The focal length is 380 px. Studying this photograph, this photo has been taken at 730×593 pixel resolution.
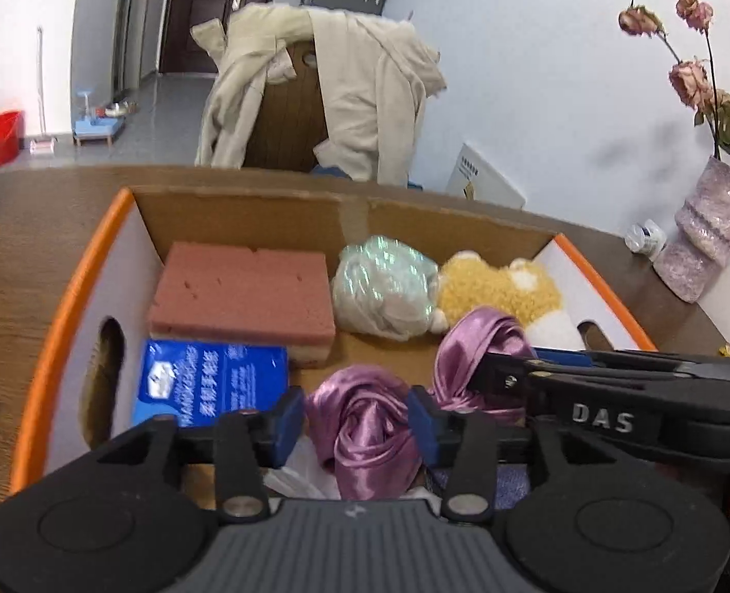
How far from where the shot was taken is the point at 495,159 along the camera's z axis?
3.797 feet

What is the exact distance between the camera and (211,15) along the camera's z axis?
3.048 m

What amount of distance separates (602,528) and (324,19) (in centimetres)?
94.2

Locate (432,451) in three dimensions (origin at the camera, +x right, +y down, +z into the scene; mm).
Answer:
(18, 41, 95)

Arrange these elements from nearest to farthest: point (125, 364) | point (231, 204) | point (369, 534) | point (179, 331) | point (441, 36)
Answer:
point (369, 534)
point (125, 364)
point (179, 331)
point (231, 204)
point (441, 36)

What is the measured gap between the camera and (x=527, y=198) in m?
1.017

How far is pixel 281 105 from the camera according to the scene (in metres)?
0.779

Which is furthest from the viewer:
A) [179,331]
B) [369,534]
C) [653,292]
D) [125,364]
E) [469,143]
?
[469,143]

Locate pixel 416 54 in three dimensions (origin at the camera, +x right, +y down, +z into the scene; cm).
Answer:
(12.3, -56.1, 76.0)

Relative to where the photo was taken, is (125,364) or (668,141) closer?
(125,364)

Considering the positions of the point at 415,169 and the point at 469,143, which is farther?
the point at 415,169

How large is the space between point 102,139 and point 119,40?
1.193 metres

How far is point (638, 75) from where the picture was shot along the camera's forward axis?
599 millimetres

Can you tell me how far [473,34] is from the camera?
47.90 inches

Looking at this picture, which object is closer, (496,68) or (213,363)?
(213,363)

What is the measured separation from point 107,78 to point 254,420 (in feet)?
10.834

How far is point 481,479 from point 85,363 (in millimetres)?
146

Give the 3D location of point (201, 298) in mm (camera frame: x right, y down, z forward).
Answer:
(-87, 1, 191)

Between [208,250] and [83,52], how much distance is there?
8.763 feet

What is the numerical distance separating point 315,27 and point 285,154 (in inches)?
12.44

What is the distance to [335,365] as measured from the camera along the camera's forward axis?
0.221 meters

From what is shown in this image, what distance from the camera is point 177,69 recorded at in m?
3.338

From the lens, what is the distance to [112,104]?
2.211 m
